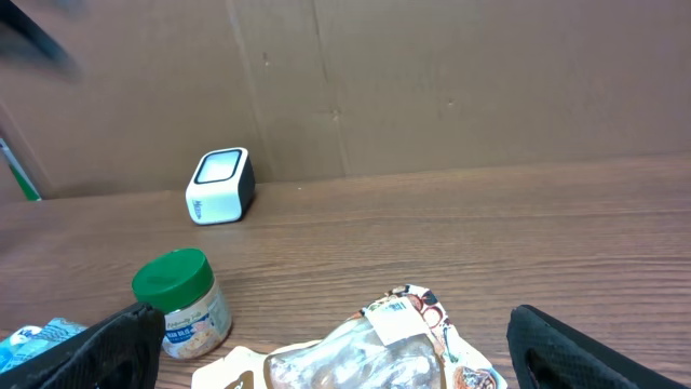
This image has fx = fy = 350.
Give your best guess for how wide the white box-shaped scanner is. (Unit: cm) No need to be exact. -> 11 cm.
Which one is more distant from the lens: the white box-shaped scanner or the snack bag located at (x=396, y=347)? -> The white box-shaped scanner.
